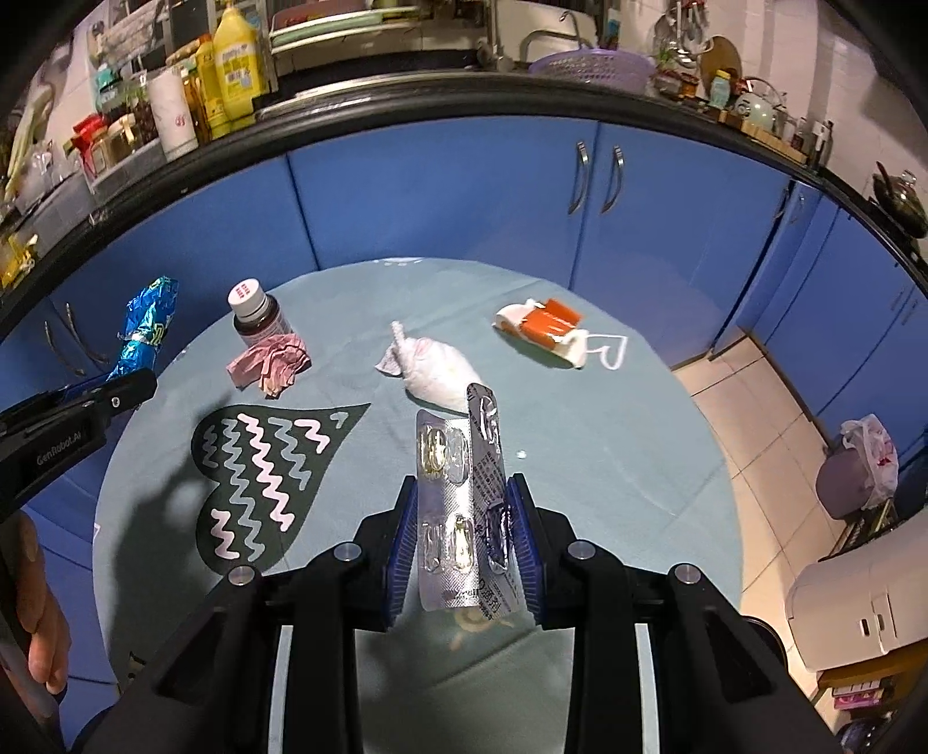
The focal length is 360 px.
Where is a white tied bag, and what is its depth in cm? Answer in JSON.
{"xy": [433, 369], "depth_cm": 24.4}
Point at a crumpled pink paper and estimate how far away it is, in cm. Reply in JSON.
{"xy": [269, 362], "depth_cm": 25.7}
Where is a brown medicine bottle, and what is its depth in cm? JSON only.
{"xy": [255, 313], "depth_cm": 24.7}
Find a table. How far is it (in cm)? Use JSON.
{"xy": [609, 464], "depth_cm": 22.6}
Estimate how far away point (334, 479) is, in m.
0.22
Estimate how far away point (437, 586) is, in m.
0.11
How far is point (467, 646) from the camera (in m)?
0.16
